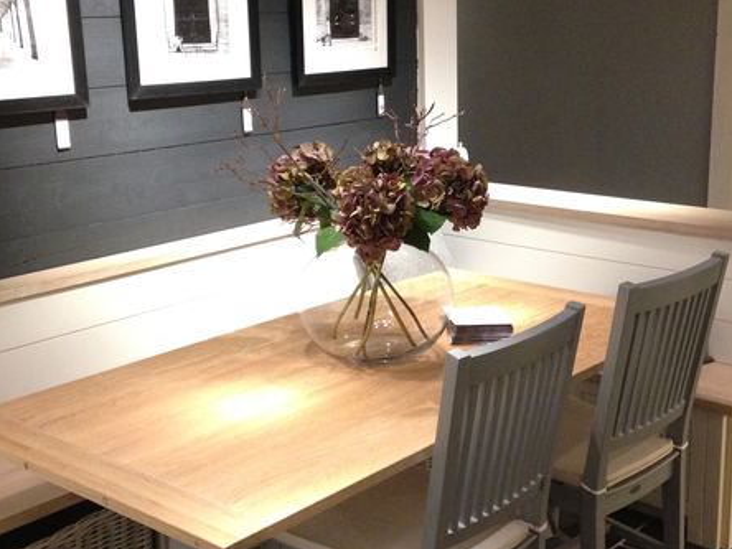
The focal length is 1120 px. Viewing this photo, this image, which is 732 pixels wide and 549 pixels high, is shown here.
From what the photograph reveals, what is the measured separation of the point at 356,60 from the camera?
12.1 feet

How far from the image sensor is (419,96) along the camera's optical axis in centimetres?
396

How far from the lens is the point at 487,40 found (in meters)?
5.63

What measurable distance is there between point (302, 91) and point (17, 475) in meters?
1.52

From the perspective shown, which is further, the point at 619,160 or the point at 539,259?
the point at 619,160

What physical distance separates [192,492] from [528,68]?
413 cm

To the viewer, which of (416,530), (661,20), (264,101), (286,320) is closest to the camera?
(416,530)

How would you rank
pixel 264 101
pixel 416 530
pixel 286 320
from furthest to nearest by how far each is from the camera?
pixel 264 101 > pixel 286 320 > pixel 416 530

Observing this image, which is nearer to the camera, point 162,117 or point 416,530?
point 416,530

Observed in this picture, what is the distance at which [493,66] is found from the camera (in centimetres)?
565

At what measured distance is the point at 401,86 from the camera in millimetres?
3903

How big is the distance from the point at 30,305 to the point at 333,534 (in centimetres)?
105

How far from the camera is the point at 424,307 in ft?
9.24

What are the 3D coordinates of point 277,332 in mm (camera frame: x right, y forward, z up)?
(-214, 2731, -140)

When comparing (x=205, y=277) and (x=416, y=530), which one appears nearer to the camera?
(x=416, y=530)

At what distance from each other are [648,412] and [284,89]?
1595 millimetres

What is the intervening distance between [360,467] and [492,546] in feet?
1.20

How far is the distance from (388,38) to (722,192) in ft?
6.35

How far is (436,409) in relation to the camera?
219cm

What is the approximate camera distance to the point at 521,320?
8.91ft

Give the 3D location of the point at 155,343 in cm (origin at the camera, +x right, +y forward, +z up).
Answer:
(-57, 307, -19)

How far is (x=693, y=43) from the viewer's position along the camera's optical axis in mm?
4955

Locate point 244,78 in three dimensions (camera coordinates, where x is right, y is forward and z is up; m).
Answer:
(-0.36, 3.34, 0.58)
